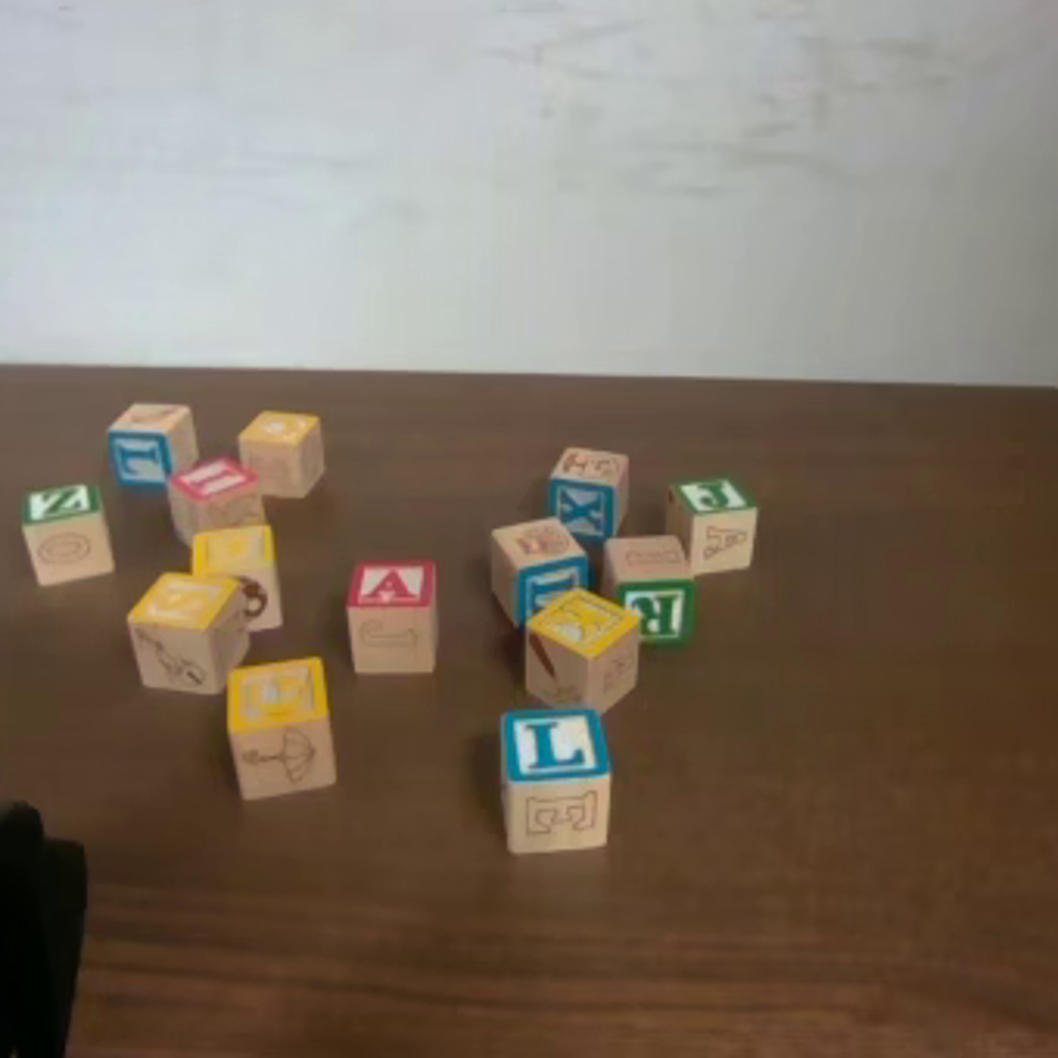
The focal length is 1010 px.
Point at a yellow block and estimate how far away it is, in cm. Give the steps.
Position in the image: (278, 695)
Edge pixels: (227, 702), (326, 688)
Apparent span = sqrt((326 - 227)^2 + (702 - 688)^2) = 100 px
True span ≈ 3.1 cm
Distance from the camera = focal length * true span / apparent span = 1010 * 3.1 / 100 = 31.3 cm
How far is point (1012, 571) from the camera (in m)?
0.447
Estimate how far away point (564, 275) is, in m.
0.608
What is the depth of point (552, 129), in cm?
56.8
